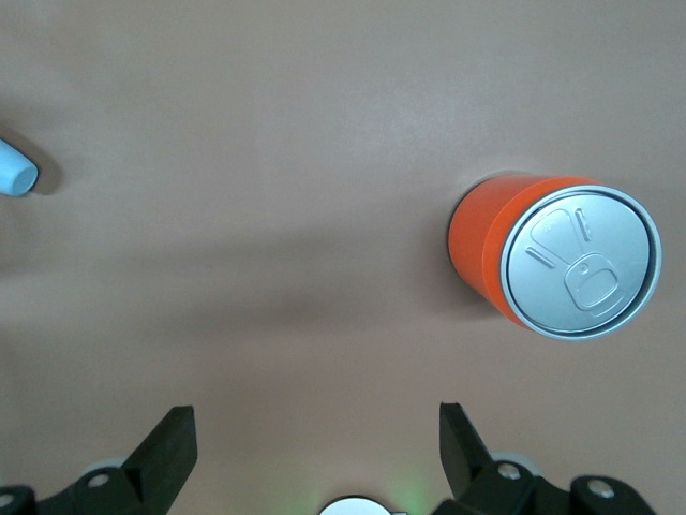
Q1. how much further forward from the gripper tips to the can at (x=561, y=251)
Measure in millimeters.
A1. Estimated 263 millimeters.

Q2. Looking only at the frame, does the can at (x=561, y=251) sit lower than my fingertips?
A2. No.

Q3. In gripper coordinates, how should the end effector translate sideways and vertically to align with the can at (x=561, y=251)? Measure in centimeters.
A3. It's 23.4 centimeters to the right and 3.7 centimeters up in the gripper's frame.

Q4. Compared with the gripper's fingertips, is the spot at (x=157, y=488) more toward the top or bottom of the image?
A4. The spot at (x=157, y=488) is closer to the bottom edge than the gripper's fingertips.

